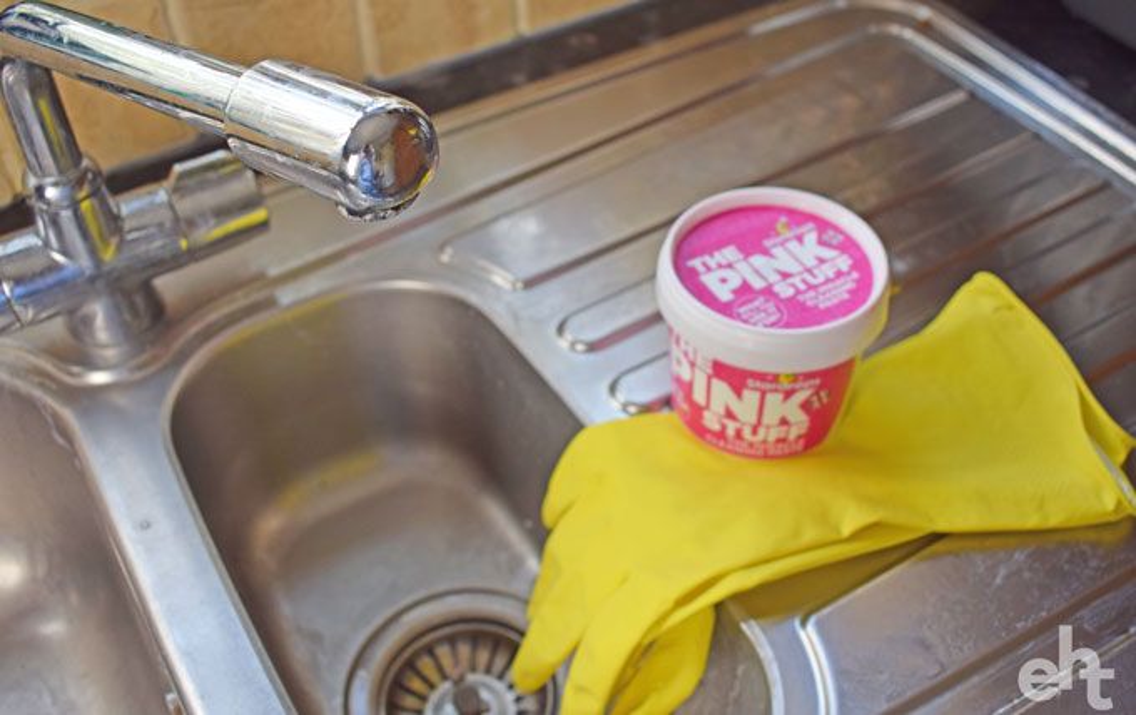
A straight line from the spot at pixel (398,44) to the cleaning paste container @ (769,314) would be 13 in long.
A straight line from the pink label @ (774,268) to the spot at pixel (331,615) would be 12 in long.
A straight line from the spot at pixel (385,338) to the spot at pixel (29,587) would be 8 in long.
